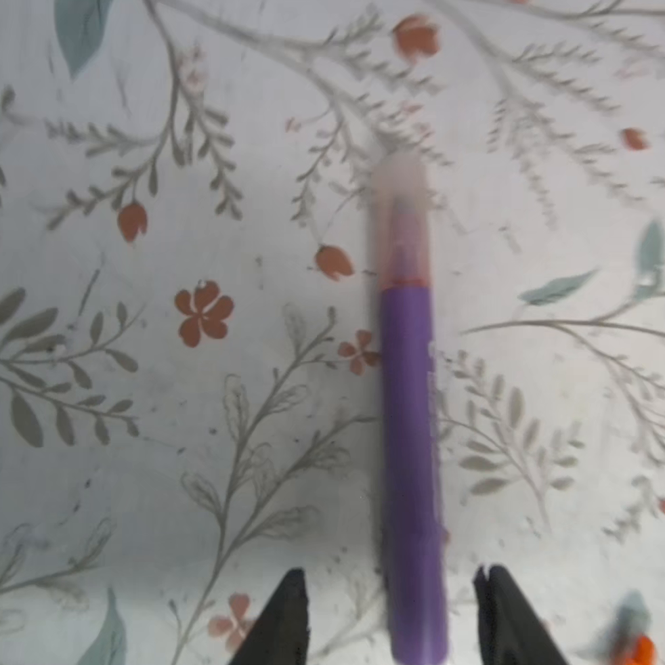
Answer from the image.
Query: Please find the distance between the translucent pen cap at (399, 185) and the gripper's fingertips.
Result: About 0.102 m from the translucent pen cap at (399, 185).
Query: Tell me whether the jaws would still fall short of the purple pen at (413, 498) once pushed 0.011 m along their axis. (yes/no)
Result: yes
Query: Tell me the sideways offset of the purple pen at (413, 498) relative to the end effector.
Result: Estimate: 0.005 m right.
